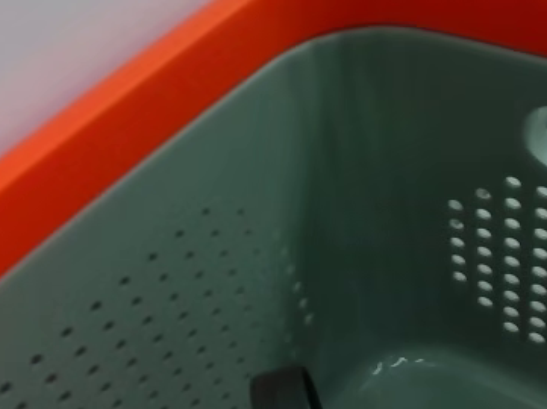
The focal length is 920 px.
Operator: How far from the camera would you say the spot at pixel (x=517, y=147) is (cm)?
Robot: 26.5 cm
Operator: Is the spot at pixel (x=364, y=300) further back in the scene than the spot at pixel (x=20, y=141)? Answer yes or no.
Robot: yes
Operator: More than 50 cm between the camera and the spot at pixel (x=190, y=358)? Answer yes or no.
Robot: no
